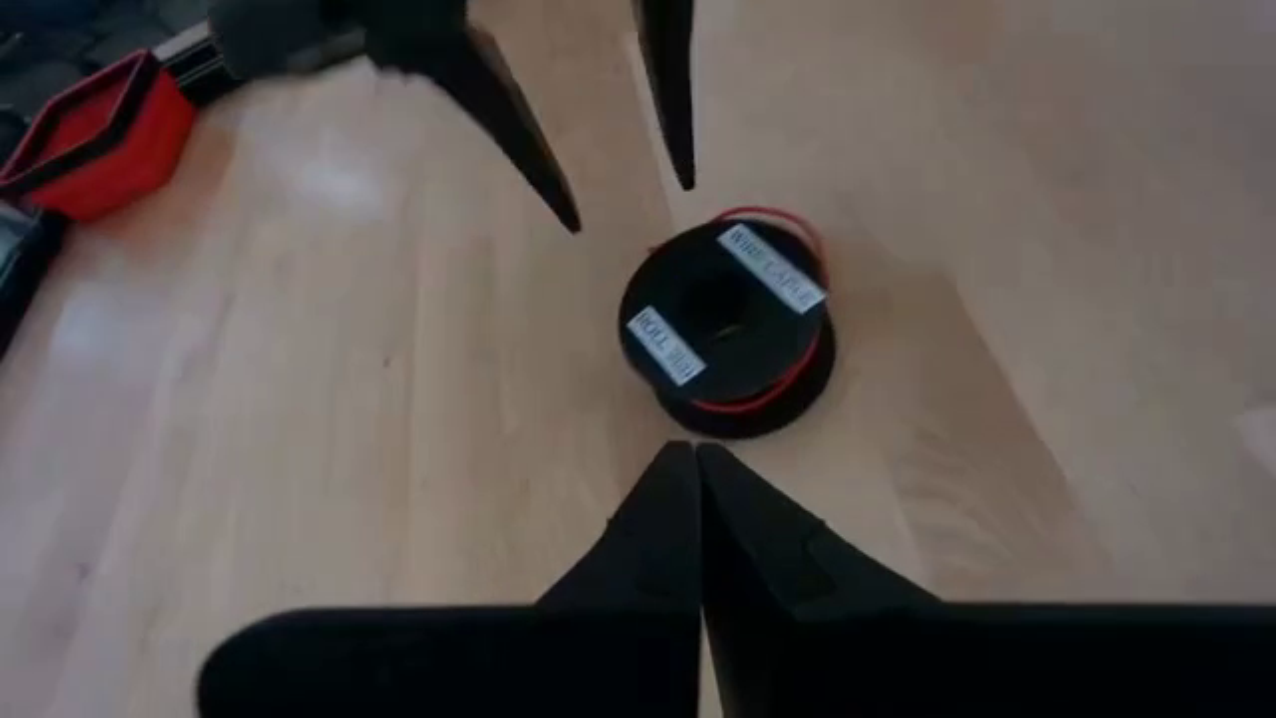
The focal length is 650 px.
Query: Is the spool at (728, 342)'s width under 40 millimeters? True or false?
Result: false
Query: Camera distance of the red bin at (100, 150)?
Result: 449 millimeters
Query: Depth of the spool at (728, 342) from the viewer?
Result: 202 millimeters
